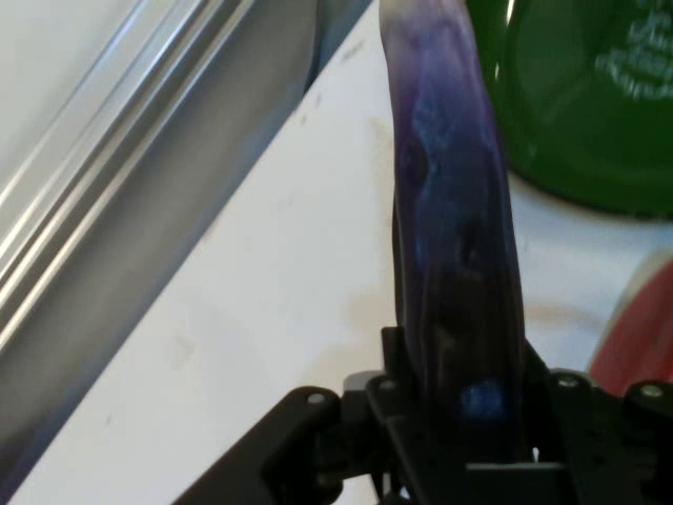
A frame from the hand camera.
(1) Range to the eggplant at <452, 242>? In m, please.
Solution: Estimated at 0.145 meters.
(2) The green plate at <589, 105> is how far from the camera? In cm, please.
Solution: Its depth is about 36.3 centimeters.
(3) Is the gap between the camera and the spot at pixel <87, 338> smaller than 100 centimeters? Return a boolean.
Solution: True
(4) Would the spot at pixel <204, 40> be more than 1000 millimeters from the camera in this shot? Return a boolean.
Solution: False
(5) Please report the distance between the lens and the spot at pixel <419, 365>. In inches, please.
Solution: That's 5.8 inches.
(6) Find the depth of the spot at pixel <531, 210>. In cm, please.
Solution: Maybe 36.5 centimeters.
